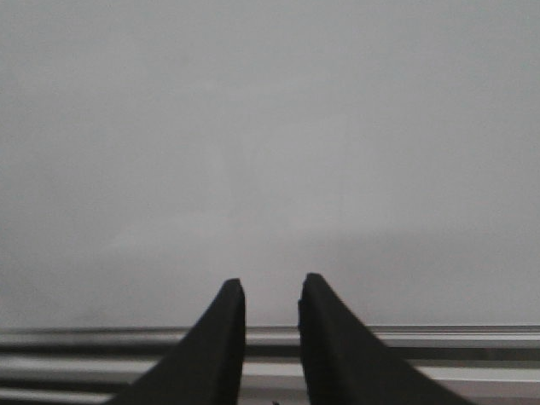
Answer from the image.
Which is more close to camera, the surface at (496, 50) or the surface at (222, 149)? -> the surface at (496, 50)
Which one's nearer, the rail near (424, 338) or the surface at (230, 373)? -> the surface at (230, 373)
The surface at (397, 318) vs the surface at (501, 20): is the first one nearer the camera? Reply YES or NO. -> NO
What's the camera's distance to the surface at (407, 281)? (in centimetres) -> approximately 30.6cm
Say the depth of the surface at (316, 222). (in centimetres) -> approximately 30.0cm
The surface at (397, 318) and the rail near (424, 338): distance? (in centimetres) -> approximately 2.4cm
